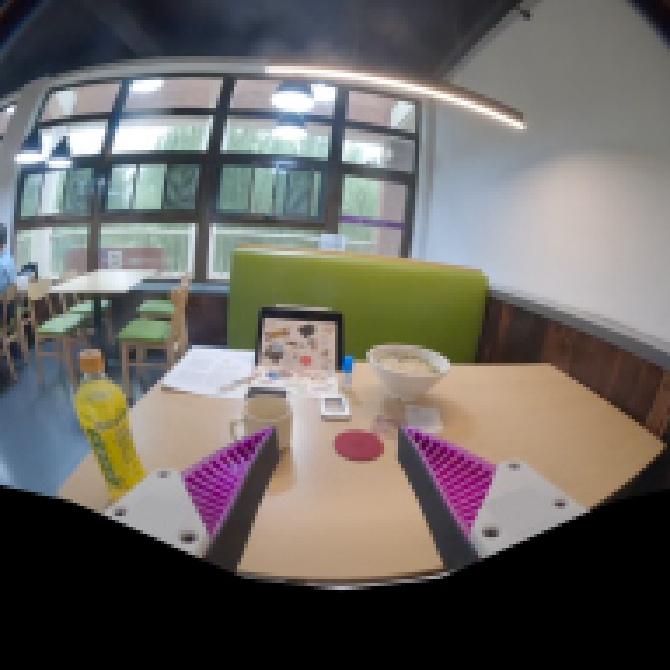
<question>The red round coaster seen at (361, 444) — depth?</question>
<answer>53.6 centimetres.</answer>
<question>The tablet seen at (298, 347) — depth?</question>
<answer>87.1 centimetres.</answer>
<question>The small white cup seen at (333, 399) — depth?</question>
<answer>69.4 centimetres.</answer>
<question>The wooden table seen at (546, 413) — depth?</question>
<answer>64.7 centimetres.</answer>
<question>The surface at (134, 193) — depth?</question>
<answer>253.1 centimetres.</answer>
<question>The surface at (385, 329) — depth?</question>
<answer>151.5 centimetres.</answer>
